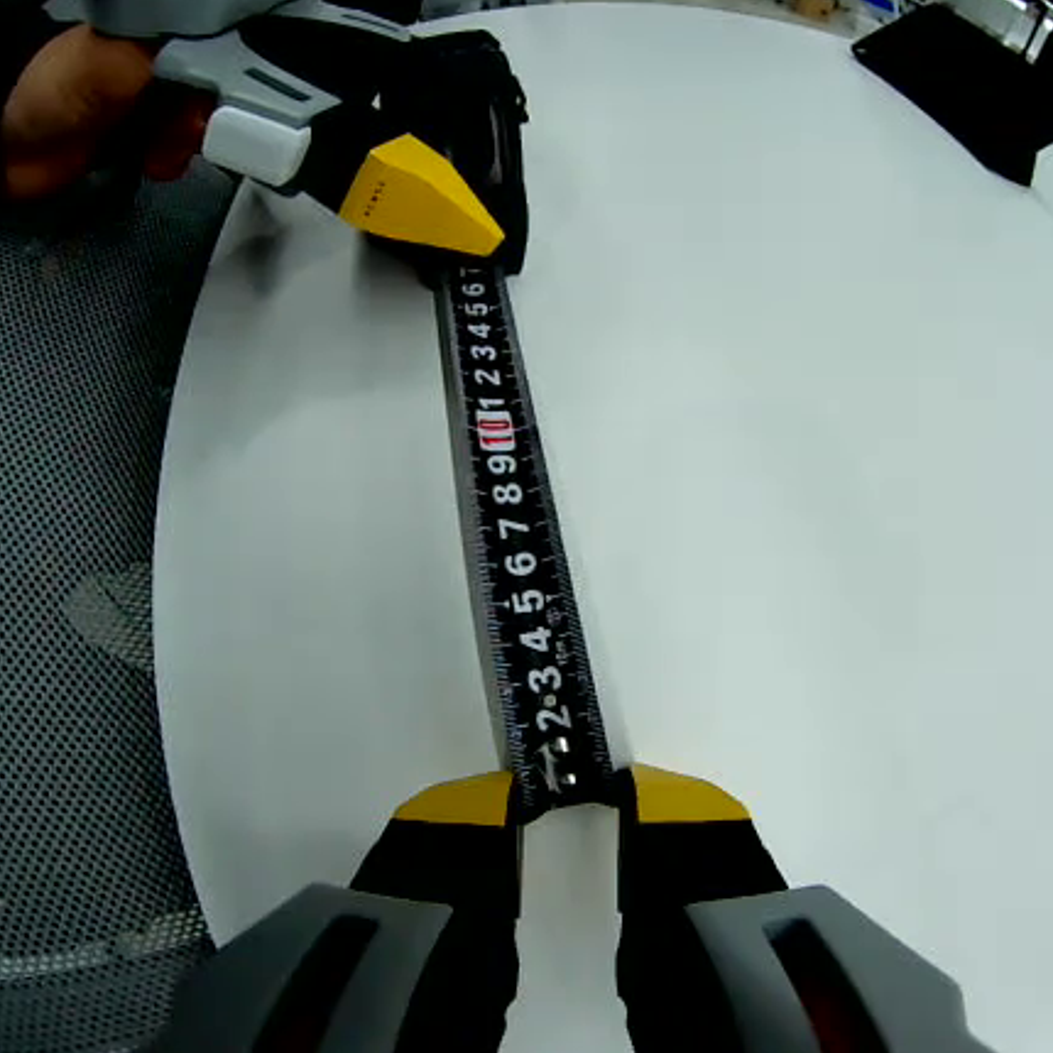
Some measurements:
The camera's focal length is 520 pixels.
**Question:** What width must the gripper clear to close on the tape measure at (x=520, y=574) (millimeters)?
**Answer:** The tape measure at (x=520, y=574) measures 23 mm across.

